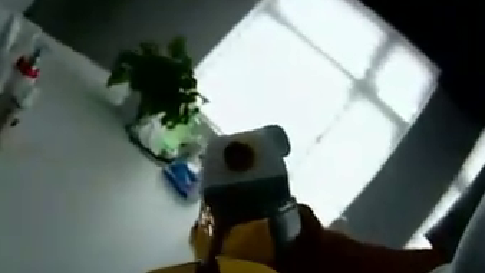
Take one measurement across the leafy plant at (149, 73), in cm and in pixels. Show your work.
True size ≈ 36.8 cm
Opposite edges: (140, 43), (167, 127)
Size in the image = √((167 − 140)² + (127 − 43)²) = 88 px
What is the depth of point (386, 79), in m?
2.378
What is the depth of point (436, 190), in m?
2.079
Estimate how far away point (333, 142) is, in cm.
239.1
